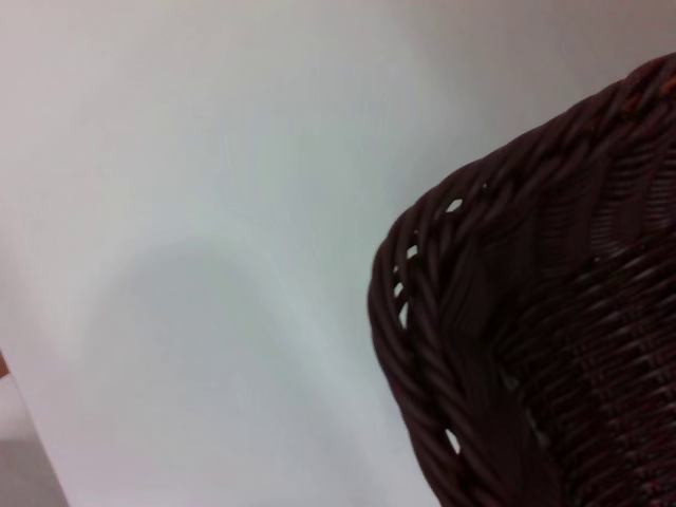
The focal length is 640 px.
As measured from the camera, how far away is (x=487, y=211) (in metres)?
0.17

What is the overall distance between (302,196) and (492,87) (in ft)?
0.30

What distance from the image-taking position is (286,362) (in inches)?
10.92

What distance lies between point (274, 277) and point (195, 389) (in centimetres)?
6.2

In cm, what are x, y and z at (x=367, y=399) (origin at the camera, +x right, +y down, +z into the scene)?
(0.9, 6.1, 26.9)

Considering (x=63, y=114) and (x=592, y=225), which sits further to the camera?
(x=63, y=114)

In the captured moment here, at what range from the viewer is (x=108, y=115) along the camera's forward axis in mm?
302

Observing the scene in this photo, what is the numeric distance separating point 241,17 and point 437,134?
4.08 inches

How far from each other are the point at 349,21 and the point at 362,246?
0.316 ft

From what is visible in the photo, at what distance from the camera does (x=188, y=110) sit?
11.50 inches

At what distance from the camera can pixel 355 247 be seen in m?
0.27

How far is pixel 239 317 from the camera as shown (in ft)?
0.93

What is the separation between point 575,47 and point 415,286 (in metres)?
0.15

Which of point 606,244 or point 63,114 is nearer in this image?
point 606,244

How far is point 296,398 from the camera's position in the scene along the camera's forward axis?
27.6cm

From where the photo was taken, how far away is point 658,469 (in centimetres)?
23.2

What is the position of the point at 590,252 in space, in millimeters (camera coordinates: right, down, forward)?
(90, -1, 235)

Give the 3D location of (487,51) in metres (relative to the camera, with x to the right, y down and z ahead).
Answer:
(0.058, -0.084, 0.264)

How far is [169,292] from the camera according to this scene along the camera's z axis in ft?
0.95

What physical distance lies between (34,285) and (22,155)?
0.06m

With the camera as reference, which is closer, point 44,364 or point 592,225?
point 592,225
